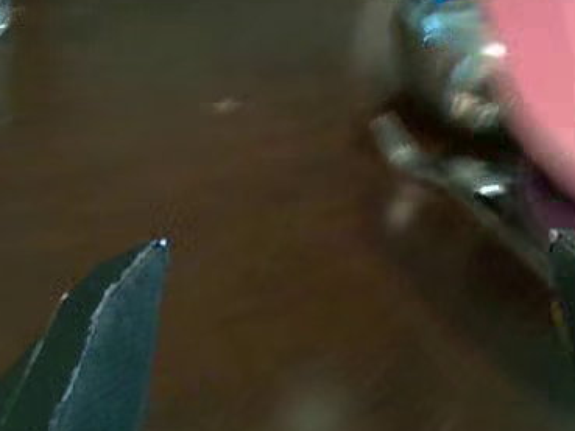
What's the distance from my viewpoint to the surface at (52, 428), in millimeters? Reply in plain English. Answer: The camera sees the surface at (52, 428) at a depth of 66 millimeters.
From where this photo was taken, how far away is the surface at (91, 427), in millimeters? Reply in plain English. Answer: The distance from the camera to the surface at (91, 427) is 75 millimeters.
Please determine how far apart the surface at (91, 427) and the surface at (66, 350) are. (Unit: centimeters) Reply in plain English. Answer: Going straight from the surface at (91, 427) to the surface at (66, 350) covers 0.9 centimeters.
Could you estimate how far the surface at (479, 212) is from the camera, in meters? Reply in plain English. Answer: The estimated depth of the surface at (479, 212) from the camera is 0.396 meters.
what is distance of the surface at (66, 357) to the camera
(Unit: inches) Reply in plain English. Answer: In camera coordinates, the surface at (66, 357) has a depth of 3.0 inches.
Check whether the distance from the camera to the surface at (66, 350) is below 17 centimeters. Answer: Yes.
